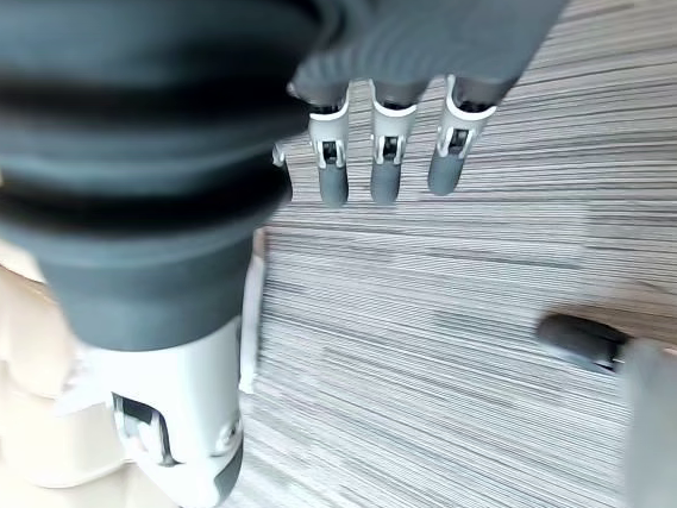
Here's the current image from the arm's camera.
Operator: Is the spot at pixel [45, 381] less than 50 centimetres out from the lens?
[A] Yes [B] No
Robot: [B] No
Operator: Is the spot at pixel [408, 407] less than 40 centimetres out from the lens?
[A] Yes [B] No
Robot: [B] No
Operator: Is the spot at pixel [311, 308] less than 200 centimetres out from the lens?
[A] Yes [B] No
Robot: [A] Yes
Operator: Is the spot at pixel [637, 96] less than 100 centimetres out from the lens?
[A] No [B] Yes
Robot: [B] Yes
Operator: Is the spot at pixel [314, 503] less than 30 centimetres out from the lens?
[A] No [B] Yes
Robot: [A] No
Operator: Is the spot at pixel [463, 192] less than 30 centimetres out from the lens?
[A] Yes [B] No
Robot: [B] No
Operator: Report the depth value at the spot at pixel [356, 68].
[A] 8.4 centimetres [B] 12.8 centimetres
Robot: [A] 8.4 centimetres
